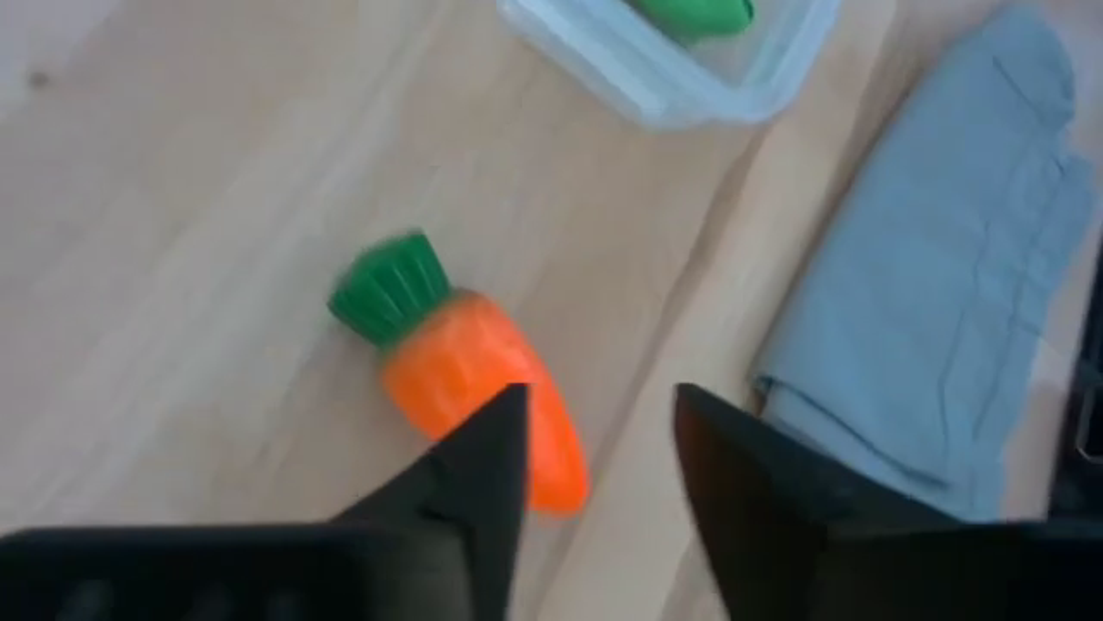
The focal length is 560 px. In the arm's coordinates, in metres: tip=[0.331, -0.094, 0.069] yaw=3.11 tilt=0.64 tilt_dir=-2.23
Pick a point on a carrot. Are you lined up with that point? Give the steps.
Carrot: pixel (450, 342)
Where the gripper would land if lowered straight down: (486, 409)
Offset right in the image ≈ -0.019 m
Offset up in the image ≈ 0.018 m
Image right, in the arm's axes = (cos(yaw), sin(yaw)) = (cos(3.11), sin(3.11)) = (-1.000, 0.032)
Image up, in the arm's axes = (-sin(yaw), cos(yaw)) = (-0.032, -1.000)
Move = offset right * image right + offset up * image up = -0.019 * (-1.000, 0.032) + 0.018 * (-0.032, -1.000) = (0.018, -0.019) m
New position = tip + move = (0.331, -0.094) + (0.018, -0.019) = (0.349, -0.113) m
Length of the move = sqrt(0.018^2 + (-0.019)^2) = 0.026 m
Lined up (within 0.02 m)? 0.026 >= 0.02, so no
